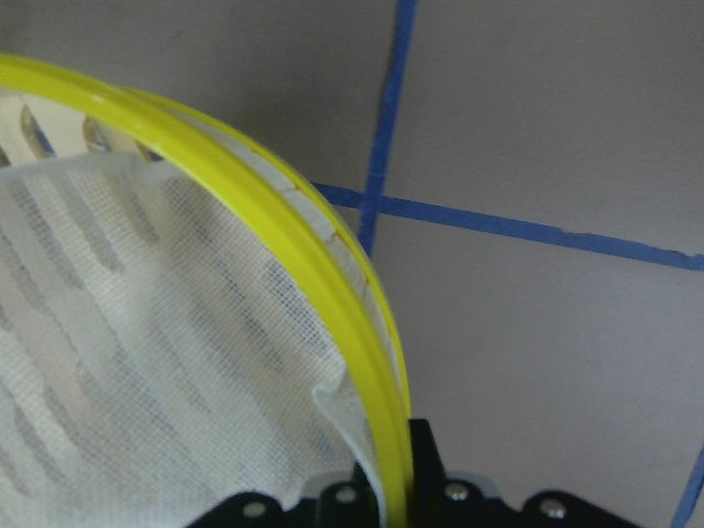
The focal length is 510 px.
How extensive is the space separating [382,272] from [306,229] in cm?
18.3

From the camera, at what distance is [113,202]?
14.7 centimetres

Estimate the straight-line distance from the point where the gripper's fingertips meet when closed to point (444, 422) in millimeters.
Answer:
169

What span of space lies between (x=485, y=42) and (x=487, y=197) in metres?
0.080

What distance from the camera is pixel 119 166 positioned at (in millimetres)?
144

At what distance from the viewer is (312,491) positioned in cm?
11.9

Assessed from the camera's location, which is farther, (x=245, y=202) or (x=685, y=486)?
(x=685, y=486)

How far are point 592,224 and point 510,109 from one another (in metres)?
0.080

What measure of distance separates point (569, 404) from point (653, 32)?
214mm

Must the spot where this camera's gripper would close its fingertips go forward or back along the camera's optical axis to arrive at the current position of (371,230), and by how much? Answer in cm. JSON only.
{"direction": "forward", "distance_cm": 12.8}

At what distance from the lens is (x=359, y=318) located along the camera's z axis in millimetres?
114

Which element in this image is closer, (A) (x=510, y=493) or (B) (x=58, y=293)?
(B) (x=58, y=293)

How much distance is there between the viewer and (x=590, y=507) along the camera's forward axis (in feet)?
0.343

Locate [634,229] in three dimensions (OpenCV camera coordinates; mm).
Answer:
(155, -18, 286)

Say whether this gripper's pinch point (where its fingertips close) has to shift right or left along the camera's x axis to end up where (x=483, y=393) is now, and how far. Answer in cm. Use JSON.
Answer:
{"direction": "right", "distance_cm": 6.6}

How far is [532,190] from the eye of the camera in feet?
0.923

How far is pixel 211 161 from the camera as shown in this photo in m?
0.111

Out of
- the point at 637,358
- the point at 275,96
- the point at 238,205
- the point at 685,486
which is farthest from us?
the point at 685,486

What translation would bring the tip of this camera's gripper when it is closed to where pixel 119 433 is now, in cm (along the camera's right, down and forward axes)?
(-8.6, -0.5, 0.0)

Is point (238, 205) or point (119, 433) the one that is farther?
point (119, 433)

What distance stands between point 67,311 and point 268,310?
0.062 m

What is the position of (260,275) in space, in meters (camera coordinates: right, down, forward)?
(-0.028, 0.004, 0.147)

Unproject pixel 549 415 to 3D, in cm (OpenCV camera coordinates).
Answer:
(11.9, 9.6, 31.6)

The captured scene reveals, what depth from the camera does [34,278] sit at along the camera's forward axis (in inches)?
5.99

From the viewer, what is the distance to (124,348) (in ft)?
0.509

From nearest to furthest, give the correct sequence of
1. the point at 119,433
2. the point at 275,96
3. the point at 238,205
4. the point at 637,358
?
the point at 238,205 < the point at 119,433 < the point at 275,96 < the point at 637,358

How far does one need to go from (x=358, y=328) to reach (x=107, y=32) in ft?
0.785
